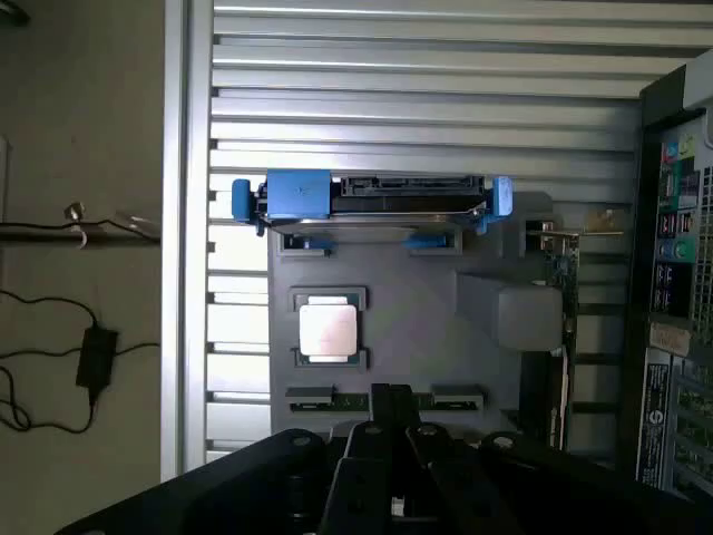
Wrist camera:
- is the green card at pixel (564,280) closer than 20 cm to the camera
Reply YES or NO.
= NO.
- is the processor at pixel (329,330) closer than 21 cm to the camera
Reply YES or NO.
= NO.
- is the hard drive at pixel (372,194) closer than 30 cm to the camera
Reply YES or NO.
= YES.
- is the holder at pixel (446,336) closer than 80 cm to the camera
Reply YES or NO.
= YES.
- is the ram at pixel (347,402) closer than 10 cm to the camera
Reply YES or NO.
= NO.
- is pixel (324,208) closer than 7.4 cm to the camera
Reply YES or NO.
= NO.
